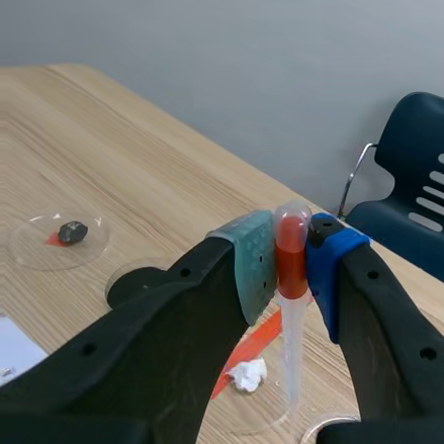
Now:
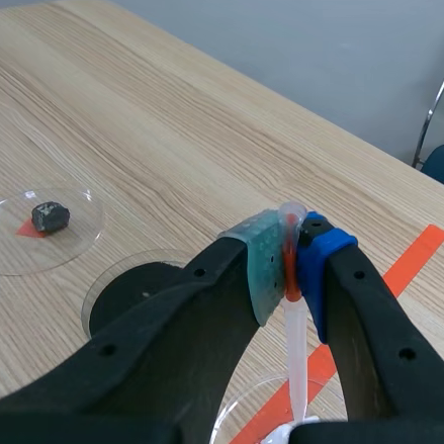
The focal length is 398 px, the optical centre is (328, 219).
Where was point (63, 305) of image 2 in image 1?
[86, 291]
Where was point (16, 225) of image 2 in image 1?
[43, 237]
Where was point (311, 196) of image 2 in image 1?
hidden
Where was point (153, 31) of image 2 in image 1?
[133, 98]
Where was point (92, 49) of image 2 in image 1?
[84, 108]
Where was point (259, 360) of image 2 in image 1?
hidden
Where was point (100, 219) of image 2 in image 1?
[106, 237]
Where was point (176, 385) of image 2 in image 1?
on the gripper
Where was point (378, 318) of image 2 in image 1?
on the gripper
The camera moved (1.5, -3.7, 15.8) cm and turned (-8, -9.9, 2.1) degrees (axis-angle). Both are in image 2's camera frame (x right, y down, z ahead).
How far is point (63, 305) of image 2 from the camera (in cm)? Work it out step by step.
In image 1: (86, 291)
Lens distortion: too large to triangulate
Depth by eye ≈ 26.6 cm
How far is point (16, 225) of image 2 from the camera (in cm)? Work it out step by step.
In image 1: (43, 237)
Lens distortion: too large to triangulate
Depth by eye ≈ 30.7 cm
